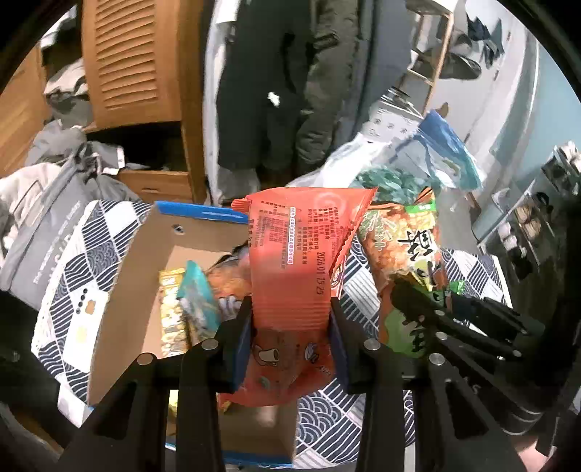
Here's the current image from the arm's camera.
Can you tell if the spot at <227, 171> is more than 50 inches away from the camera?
Nope.
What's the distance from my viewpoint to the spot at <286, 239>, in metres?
0.119 metres.
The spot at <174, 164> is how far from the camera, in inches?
30.0 inches.
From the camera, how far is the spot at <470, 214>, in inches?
49.5 inches.
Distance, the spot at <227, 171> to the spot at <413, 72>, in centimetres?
72.5 centimetres.
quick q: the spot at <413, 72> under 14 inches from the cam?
Nope.
